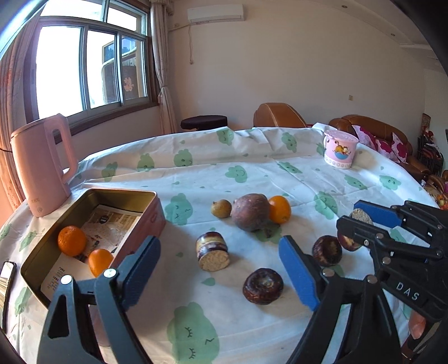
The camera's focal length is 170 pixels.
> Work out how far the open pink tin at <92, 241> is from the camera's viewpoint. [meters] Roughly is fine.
The depth is 0.19 m.
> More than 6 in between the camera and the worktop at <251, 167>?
yes
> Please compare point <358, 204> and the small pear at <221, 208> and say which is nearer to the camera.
Should be point <358, 204>.
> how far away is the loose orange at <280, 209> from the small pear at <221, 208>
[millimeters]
Just about 77 mm.
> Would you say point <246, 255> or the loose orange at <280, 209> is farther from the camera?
My answer is the loose orange at <280, 209>.
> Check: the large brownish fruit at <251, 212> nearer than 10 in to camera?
yes
